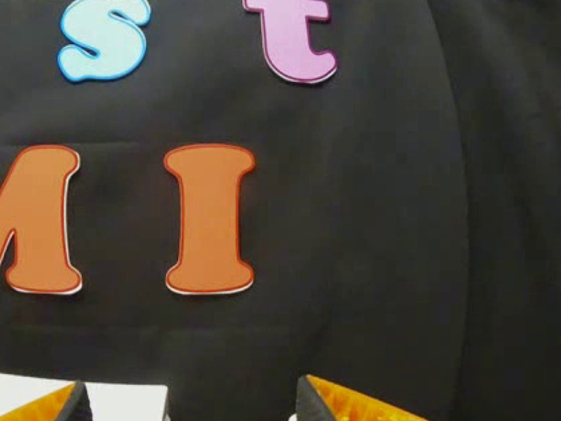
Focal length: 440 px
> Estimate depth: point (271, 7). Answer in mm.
About 838 millimeters
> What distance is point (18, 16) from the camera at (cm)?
About 69.8 centimeters
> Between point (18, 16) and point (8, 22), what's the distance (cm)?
About 2.5 centimeters
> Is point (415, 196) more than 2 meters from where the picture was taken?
No
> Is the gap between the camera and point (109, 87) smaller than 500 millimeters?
No
